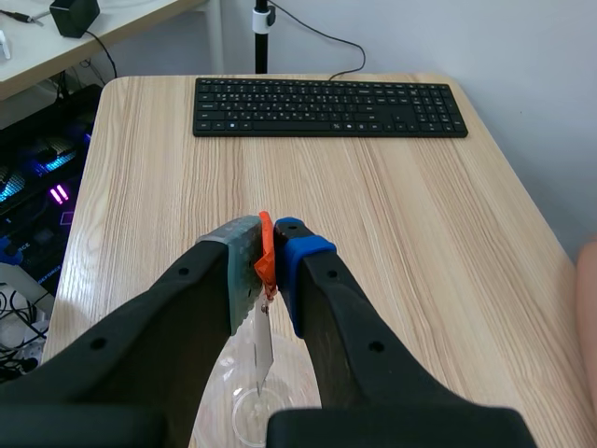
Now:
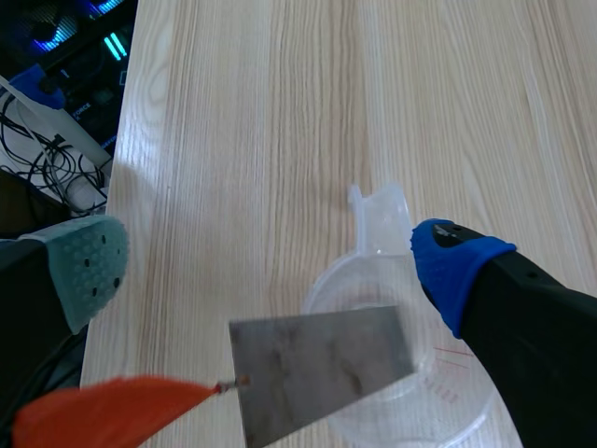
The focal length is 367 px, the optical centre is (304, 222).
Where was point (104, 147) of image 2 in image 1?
[41, 283]
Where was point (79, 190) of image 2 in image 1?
[8, 328]
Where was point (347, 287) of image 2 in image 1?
[240, 377]
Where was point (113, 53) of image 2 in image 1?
[56, 199]
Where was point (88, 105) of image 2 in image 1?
[27, 244]
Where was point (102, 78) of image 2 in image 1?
[43, 221]
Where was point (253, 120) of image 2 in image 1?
[168, 259]
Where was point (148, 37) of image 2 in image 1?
[88, 203]
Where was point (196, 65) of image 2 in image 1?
[125, 221]
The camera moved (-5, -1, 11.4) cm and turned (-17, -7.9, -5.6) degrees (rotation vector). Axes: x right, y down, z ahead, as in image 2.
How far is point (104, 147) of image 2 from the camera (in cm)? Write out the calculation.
In image 1: (41, 283)
Lens distortion: small
With the camera's turn undone = (41, 283) rotated by (17, 7.9, 5.6) degrees = (111, 151)
Parallax in x = 111 - 104 = 7 px, too small to triangulate
Depth by eye ≈ 82.5 cm
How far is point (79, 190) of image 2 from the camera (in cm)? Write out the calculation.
In image 1: (8, 328)
Lens distortion: small
With the camera's turn undone = (8, 328) rotated by (17, 7.9, 5.6) degrees = (87, 189)
Parallax in x = 87 - 79 = 8 px, too small to triangulate
Depth by eye ≈ 109.5 cm
